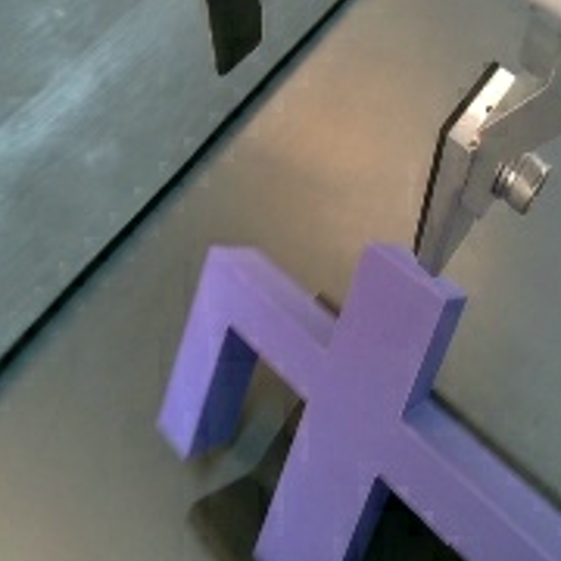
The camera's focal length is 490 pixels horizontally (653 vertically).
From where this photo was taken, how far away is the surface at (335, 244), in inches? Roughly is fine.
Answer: approx. 11 in
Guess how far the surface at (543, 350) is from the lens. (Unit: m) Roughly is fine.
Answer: approx. 0.23 m
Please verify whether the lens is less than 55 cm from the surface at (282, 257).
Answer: yes
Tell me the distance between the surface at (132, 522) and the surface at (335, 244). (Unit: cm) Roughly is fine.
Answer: approx. 15 cm
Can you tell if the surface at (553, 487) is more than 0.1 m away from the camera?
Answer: yes
